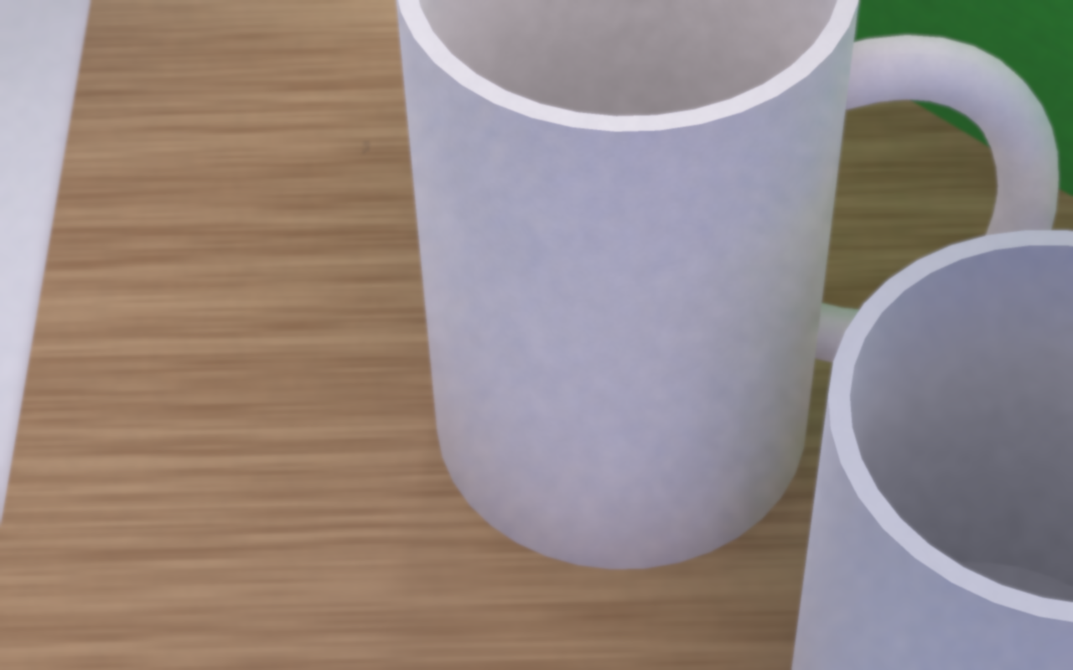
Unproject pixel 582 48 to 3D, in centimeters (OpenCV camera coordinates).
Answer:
(0.8, -5.1, 38.8)

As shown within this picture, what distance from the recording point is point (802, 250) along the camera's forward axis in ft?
1.150

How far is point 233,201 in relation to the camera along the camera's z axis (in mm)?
456

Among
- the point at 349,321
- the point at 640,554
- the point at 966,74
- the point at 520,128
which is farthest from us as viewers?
the point at 349,321

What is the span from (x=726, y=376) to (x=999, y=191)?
0.179 ft

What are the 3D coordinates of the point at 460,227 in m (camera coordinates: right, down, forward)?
(-0.012, -0.017, 0.343)

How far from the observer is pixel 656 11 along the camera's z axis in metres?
0.382

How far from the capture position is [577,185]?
1.050ft

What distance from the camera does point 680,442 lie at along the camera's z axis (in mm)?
369

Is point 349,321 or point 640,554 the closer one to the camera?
point 640,554

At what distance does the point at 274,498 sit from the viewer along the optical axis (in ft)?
1.341

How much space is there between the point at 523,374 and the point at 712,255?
4.3cm

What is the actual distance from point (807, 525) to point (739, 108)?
11.4 cm

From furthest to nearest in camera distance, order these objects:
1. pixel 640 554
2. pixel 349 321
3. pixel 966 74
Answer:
pixel 349 321, pixel 640 554, pixel 966 74

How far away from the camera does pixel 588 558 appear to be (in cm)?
39.6

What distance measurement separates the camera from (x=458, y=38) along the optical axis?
1.203ft

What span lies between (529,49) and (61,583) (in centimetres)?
12.8

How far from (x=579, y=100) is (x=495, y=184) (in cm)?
7.4

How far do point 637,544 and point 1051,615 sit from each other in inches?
4.58

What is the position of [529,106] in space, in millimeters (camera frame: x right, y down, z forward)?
(-1, -32, 314)

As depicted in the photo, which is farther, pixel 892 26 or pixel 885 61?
pixel 892 26

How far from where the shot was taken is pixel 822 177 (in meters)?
0.343
